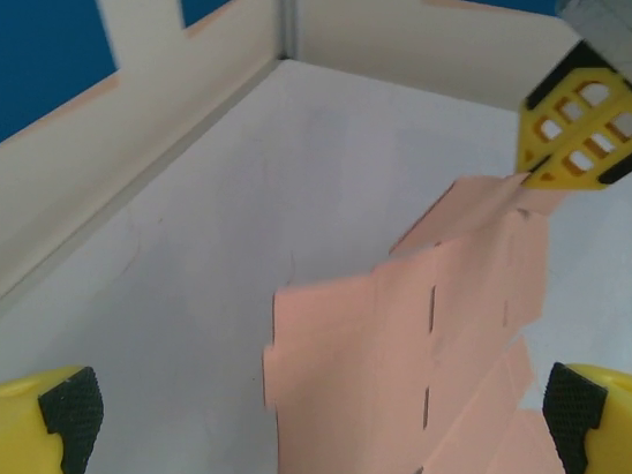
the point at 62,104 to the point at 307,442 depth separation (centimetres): 30.3
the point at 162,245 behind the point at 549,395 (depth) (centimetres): 40.4
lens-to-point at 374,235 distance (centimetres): 51.5
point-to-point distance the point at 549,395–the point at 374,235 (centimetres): 42.2
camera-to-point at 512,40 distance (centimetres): 69.8
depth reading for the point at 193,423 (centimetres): 36.9
